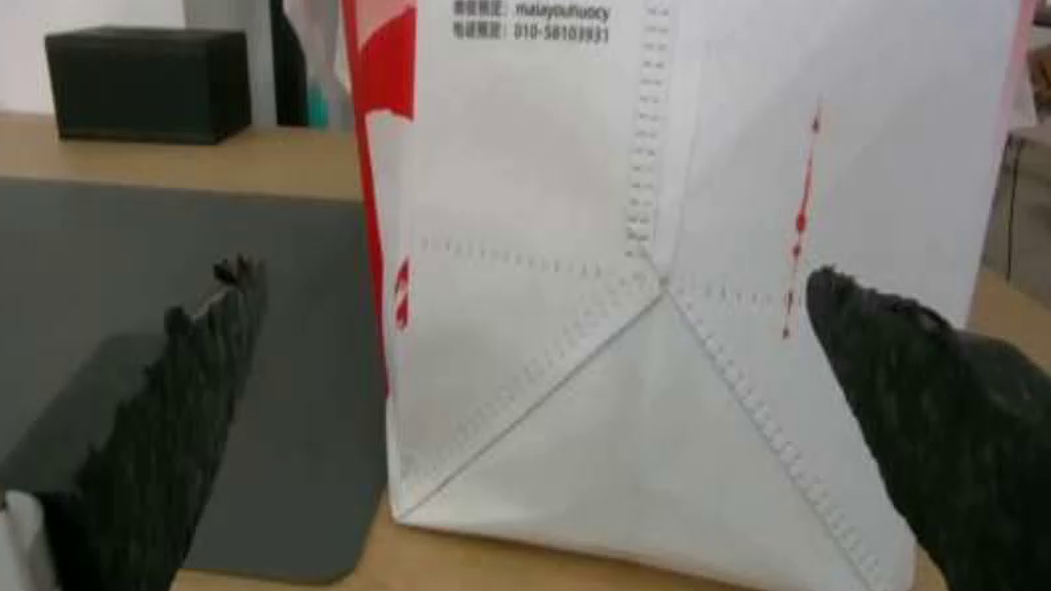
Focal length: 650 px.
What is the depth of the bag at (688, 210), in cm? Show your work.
True size ~ 21.9 cm
Edges: (368, 210), (986, 210)
Apparent size = 986 - 368 = 618 px
Distance = focal length * true size / apparent size = 650 * 21.9 / 618 = 23.0 cm
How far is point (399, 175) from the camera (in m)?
0.25
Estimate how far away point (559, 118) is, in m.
0.22
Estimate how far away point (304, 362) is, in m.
0.39
